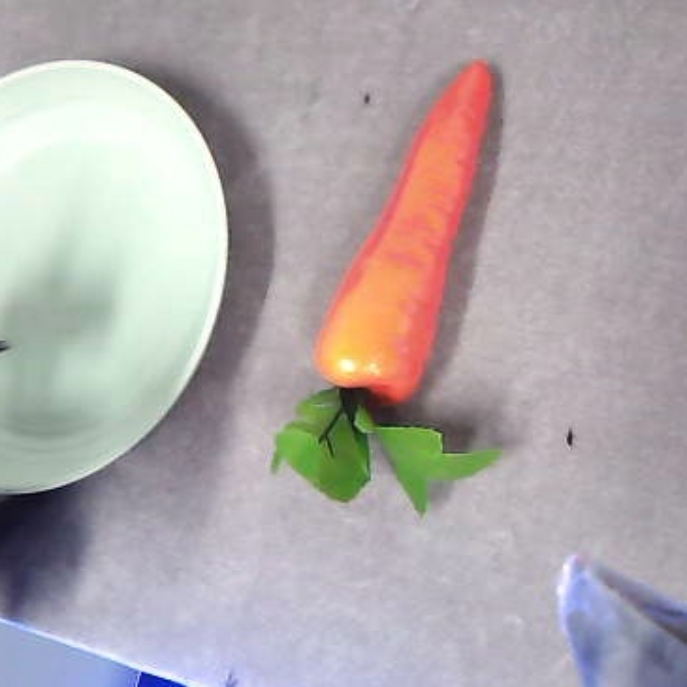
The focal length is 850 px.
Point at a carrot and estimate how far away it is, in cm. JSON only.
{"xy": [381, 324], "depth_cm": 29.9}
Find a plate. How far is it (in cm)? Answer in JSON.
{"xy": [49, 223], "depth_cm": 40.9}
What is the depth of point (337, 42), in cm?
36.7
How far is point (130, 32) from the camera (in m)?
0.41
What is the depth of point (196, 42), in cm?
39.5
